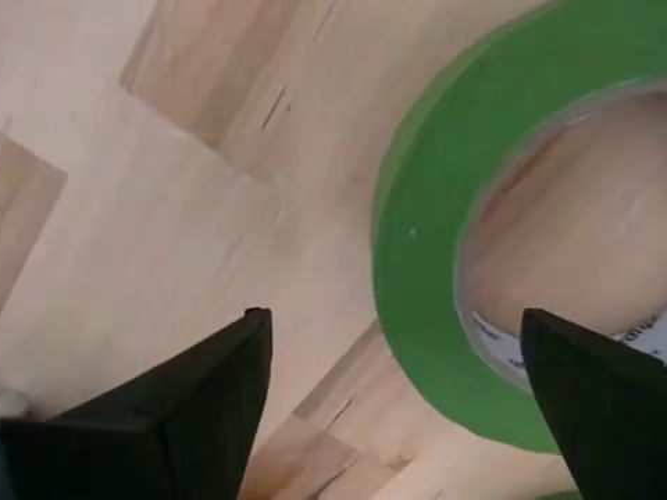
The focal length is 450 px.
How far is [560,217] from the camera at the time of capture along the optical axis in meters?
0.12

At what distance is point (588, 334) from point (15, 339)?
0.528ft

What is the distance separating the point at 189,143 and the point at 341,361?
7.8 centimetres

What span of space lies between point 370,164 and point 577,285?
0.233ft

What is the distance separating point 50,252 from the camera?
0.433ft

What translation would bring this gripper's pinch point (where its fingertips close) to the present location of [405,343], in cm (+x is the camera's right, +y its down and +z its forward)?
(0.1, 0.3, 0.2)

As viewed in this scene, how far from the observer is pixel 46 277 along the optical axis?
135 mm

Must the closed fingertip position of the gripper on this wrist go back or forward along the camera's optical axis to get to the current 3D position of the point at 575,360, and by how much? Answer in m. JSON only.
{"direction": "back", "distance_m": 0.027}

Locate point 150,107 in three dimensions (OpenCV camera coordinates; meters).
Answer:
(-0.045, -0.035, 0.115)

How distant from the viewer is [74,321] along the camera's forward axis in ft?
0.46

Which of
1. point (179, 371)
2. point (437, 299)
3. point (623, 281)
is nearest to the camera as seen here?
point (179, 371)

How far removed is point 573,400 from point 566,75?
0.204 ft

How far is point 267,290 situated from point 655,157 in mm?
112

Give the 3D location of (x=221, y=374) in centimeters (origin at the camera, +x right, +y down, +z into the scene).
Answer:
(-1.9, 2.1, 7.6)

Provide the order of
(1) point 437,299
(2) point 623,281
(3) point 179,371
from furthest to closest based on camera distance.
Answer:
(2) point 623,281, (1) point 437,299, (3) point 179,371

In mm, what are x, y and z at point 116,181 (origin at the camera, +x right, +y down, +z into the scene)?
(-58, -18, 123)

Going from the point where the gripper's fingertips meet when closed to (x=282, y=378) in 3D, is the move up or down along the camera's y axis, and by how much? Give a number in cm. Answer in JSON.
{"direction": "down", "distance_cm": 2.1}

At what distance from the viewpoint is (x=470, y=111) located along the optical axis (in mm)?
87

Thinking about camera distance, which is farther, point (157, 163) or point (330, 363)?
point (330, 363)

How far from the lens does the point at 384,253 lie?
10.1 centimetres

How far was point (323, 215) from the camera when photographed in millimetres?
124

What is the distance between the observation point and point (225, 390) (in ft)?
0.26

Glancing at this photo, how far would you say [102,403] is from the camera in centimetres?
6.5

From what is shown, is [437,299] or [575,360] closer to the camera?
[575,360]

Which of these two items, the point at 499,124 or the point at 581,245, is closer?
the point at 499,124

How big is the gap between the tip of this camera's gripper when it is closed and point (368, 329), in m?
0.03

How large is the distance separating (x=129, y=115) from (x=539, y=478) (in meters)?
0.18
